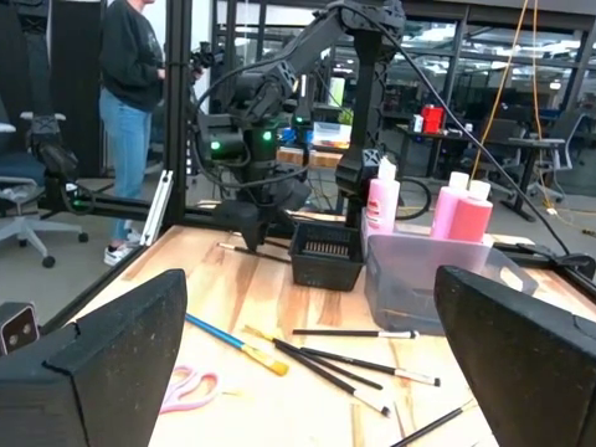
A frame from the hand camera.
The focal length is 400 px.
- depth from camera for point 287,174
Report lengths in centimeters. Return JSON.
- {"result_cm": 63.5}
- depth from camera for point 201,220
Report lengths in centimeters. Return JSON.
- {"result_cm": 79.2}
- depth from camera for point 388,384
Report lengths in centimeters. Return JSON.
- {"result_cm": 41.9}
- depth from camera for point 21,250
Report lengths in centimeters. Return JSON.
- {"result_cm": 244.3}
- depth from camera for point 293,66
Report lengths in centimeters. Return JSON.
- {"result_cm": 59.3}
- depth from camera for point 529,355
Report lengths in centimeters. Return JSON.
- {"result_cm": 8.0}
